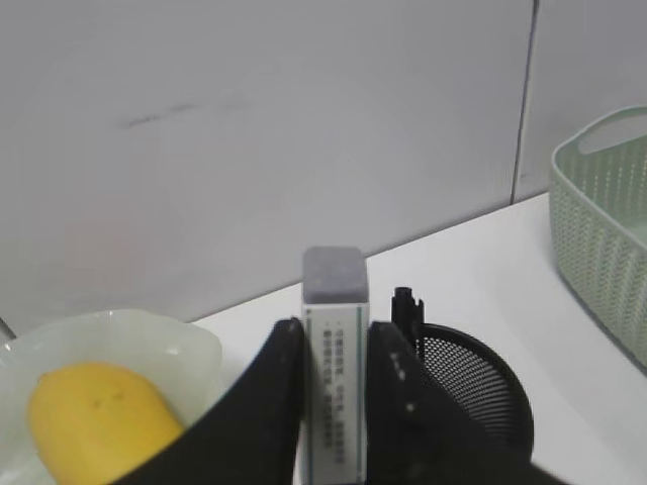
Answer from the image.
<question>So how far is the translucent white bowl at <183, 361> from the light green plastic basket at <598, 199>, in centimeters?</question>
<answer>Roughly 31.1 cm in a straight line.</answer>
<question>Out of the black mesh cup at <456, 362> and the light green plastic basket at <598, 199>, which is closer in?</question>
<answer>The black mesh cup sits closer.</answer>
